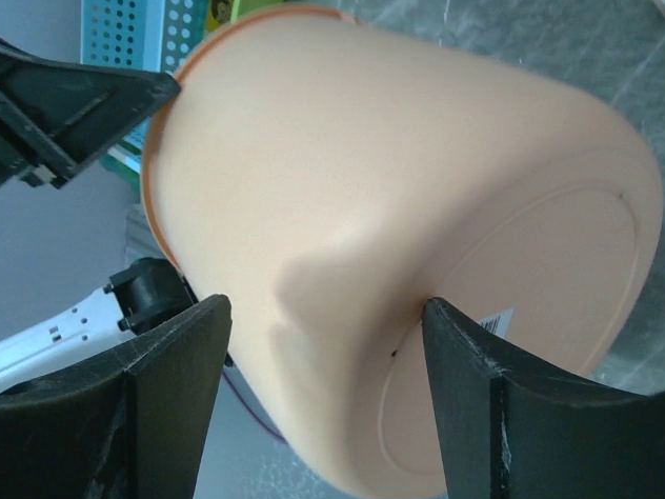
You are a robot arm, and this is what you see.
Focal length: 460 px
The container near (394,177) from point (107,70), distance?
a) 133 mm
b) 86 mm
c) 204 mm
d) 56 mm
c
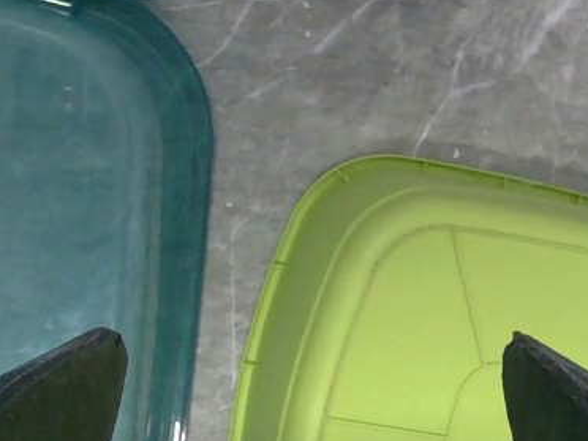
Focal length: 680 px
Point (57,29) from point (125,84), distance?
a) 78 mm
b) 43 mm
b
